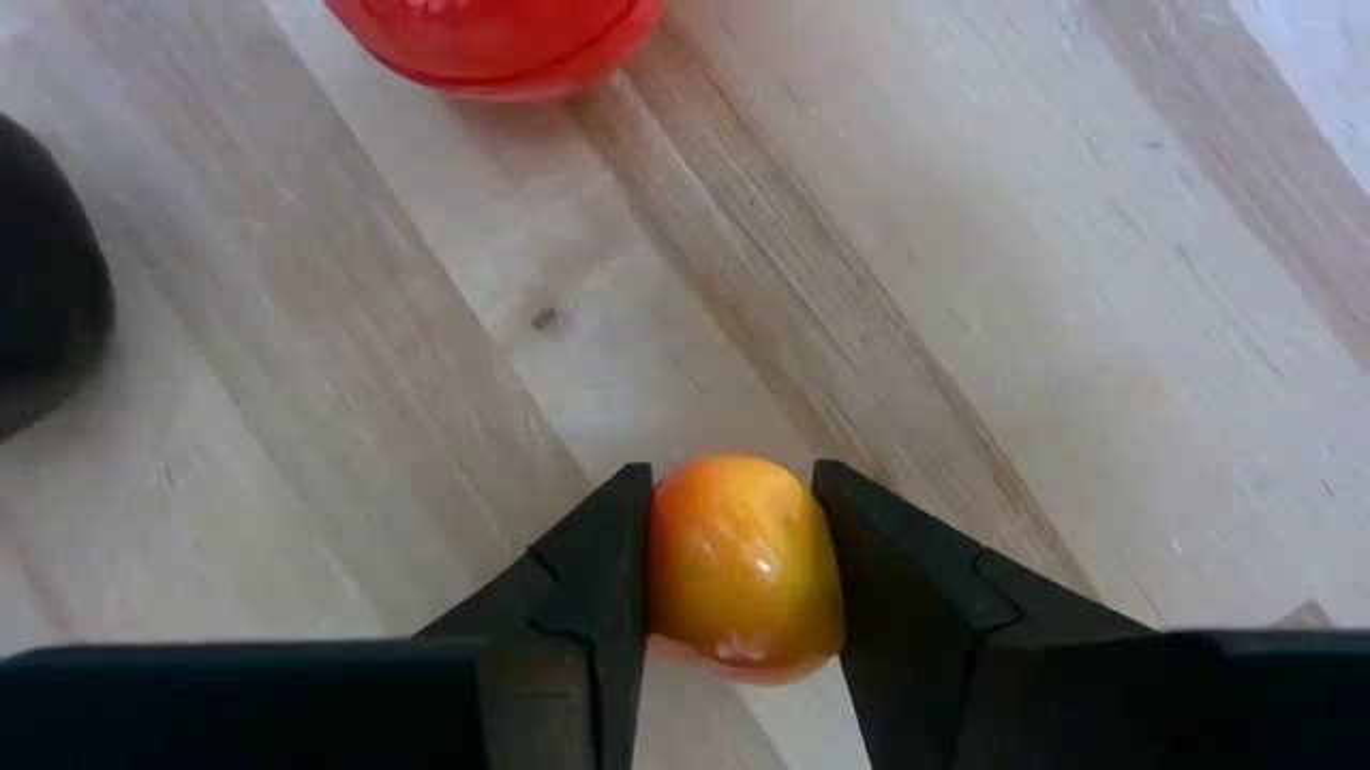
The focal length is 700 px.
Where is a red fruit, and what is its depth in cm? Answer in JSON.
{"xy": [493, 39], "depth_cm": 8.5}
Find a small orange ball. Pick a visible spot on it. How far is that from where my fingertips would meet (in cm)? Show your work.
Where the fingertips would meet: at (750, 501), depth ≈ 10.9 cm
Small orange ball: at (741, 561), depth ≈ 8.4 cm
Ahead = object depth − fingertip depth = 8.4 − 10.9 = -2.5 cm
Right of the fingertips ≈ -0.3 cm
Down from the fingertips ≈ 0.3 cm
Total distance = √(ahead² + right² + down²) = √((-2.5)² + (-0.3)² + 0.3²) = 2.5 cm
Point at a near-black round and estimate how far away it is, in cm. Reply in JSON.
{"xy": [43, 270], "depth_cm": 9.5}
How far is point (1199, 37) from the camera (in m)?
0.11
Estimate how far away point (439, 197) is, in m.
0.12
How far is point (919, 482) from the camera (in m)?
0.11
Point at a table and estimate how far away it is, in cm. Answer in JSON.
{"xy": [322, 407], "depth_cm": 11.9}
